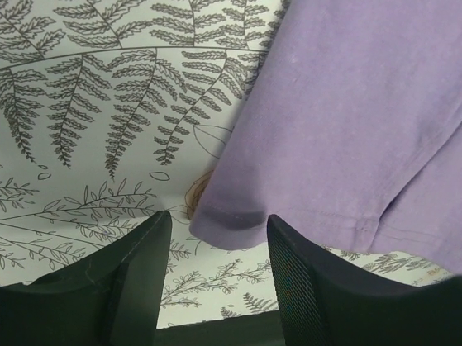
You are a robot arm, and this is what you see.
does the tool need to go right to center on the cloth at 375,71
Yes or no?
Yes.
How far does the arm still need to advance before the fingertips are even with the cloth at 375,71? Measure in mm.
40 millimeters along the approach axis.
